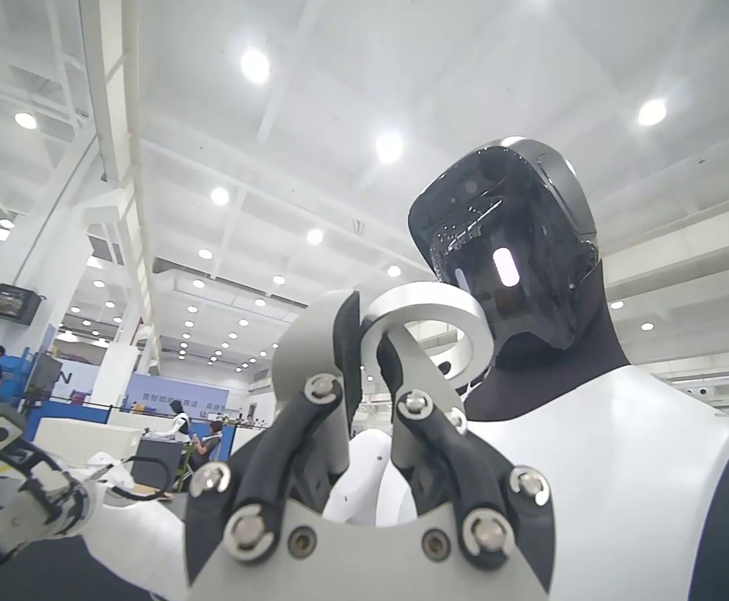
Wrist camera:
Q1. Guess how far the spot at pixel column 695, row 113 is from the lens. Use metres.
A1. 3.963 m

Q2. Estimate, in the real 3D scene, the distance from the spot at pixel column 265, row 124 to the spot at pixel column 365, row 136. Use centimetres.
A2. 151.5 cm

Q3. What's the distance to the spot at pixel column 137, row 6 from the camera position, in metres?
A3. 3.670 m

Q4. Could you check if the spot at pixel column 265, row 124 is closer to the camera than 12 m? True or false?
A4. true

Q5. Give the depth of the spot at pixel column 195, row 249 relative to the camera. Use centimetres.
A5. 718.0 cm

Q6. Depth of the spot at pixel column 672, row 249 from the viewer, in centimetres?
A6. 538.5 cm

